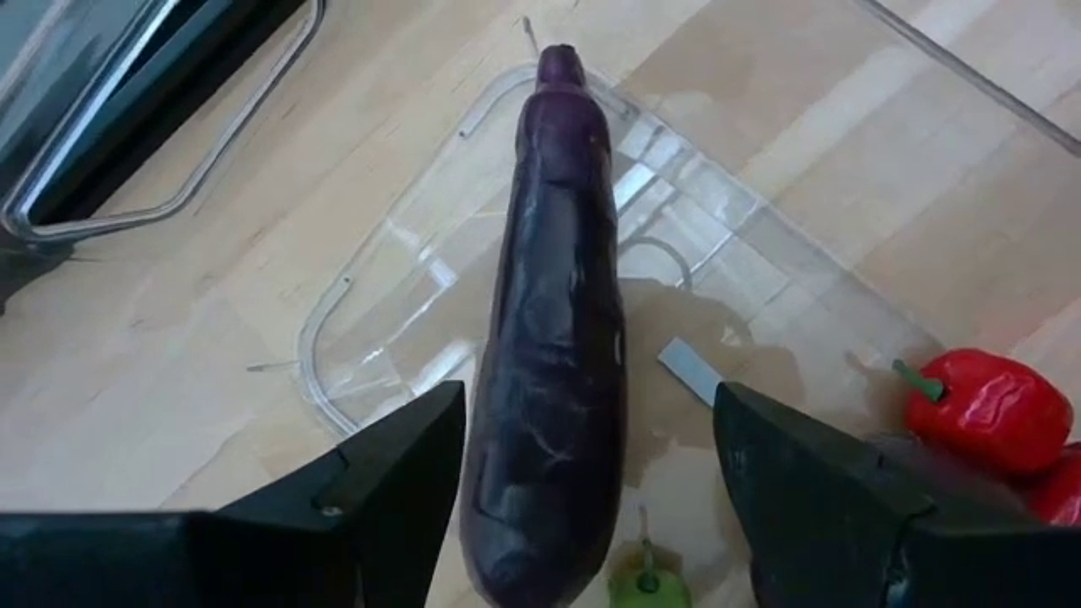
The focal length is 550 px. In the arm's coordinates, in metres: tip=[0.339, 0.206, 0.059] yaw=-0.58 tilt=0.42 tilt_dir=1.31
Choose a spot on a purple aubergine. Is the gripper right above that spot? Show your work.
Purple aubergine: pixel (549, 340)
Going straight down, the gripper lands at: (597, 400)
Gap right in the picture: about -0.010 m
Gap up in the picture: about 0.012 m
Picture right, in the arm's axes = (cos(yaw), sin(yaw)) = (cos(-0.58), sin(-0.58)) = (0.836, -0.548)
Picture up, in the arm's axes = (-sin(yaw), cos(yaw)) = (0.548, 0.836)
Move = gap right * picture right + gap up * picture up = -0.010 * (0.836, -0.548) + 0.012 * (0.548, 0.836) = (-0.002, 0.016) m
Goal = tip + move = (0.339, 0.206) + (-0.002, 0.016) = (0.337, 0.222) m
Distance to move = sqrt((-0.002)^2 + 0.016^2) = 0.016 m
Lined up (within 0.02 m)? 0.016 < 0.02, so yes
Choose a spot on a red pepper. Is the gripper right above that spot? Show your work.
Red pepper: pixel (988, 411)
Going straight down, the gripper lands at: (597, 400)
Gap right in the picture: about 0.098 m
Gap up in the picture: about -0.007 m
Picture right, in the arm's axes = (cos(yaw), sin(yaw)) = (cos(-0.58), sin(-0.58)) = (0.836, -0.548)
Picture up, in the arm's axes = (-sin(yaw), cos(yaw)) = (0.548, 0.836)
Move = gap right * picture right + gap up * picture up = 0.098 * (0.836, -0.548) + (-0.007) * (0.548, 0.836) = (0.078, -0.060) m
Goal = tip + move = (0.339, 0.206) + (0.078, -0.060) = (0.417, 0.146) m
Distance to move = sqrt(0.078^2 + (-0.060)^2) = 0.098 m
Lined up (within 0.02 m)? 0.098 >= 0.02, so no
